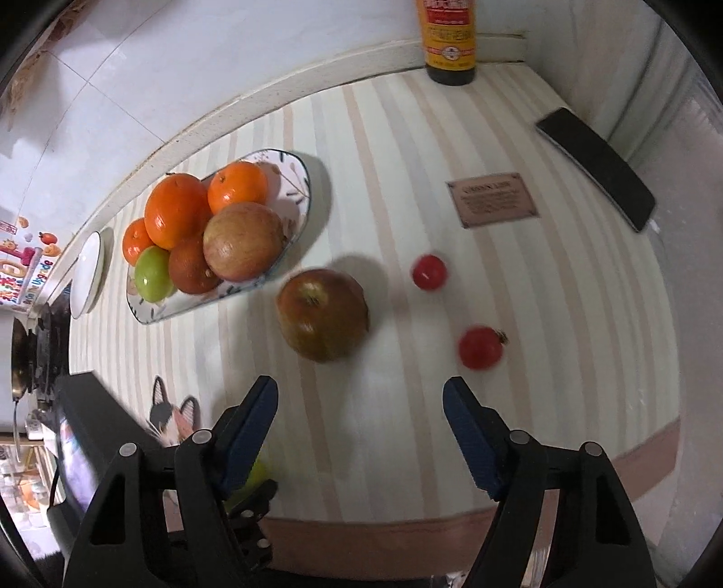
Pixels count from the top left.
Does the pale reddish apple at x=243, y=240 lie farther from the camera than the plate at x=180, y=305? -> No
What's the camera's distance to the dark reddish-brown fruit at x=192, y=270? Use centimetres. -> ~20.8 centimetres
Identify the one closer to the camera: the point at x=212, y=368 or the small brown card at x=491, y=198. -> The small brown card at x=491, y=198
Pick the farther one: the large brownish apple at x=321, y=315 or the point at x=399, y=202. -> The point at x=399, y=202
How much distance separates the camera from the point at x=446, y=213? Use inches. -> ~8.5 inches
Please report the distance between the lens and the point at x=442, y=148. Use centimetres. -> ~22.8 centimetres
